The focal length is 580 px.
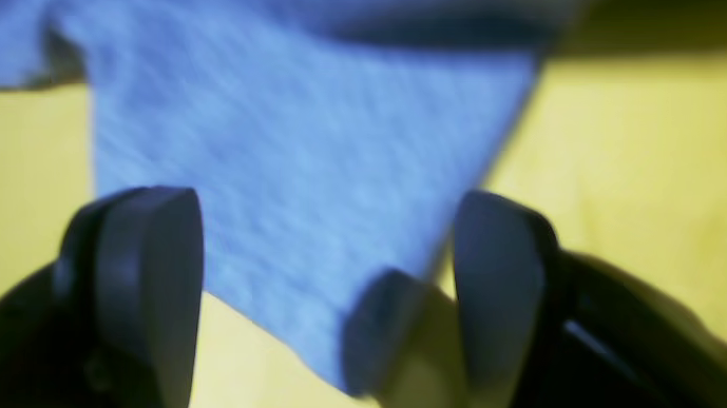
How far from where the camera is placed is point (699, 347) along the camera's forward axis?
70 millimetres

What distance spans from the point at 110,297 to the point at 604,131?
120mm

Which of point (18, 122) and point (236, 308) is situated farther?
point (18, 122)

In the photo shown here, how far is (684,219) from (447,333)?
6.1cm

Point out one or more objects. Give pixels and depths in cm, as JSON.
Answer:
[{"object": "t-shirt", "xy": [299, 166], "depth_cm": 19.1}]

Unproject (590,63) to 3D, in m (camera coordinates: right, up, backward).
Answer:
(0.056, 0.034, -0.152)

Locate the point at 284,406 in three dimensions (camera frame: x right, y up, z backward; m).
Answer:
(-0.025, -0.064, -0.175)

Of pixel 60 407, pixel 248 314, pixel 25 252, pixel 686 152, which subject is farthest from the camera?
pixel 25 252

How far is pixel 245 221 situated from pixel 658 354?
150 mm

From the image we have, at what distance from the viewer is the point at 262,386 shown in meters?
0.181

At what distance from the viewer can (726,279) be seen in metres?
0.127

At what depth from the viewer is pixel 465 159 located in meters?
0.162

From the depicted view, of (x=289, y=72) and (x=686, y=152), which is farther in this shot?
(x=289, y=72)

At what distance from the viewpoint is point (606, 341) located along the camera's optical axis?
0.072m

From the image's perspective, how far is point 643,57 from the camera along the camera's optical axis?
0.146 m

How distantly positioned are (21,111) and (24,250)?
2.85 inches

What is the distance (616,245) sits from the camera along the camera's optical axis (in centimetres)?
13.9

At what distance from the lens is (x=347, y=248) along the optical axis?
0.175 meters
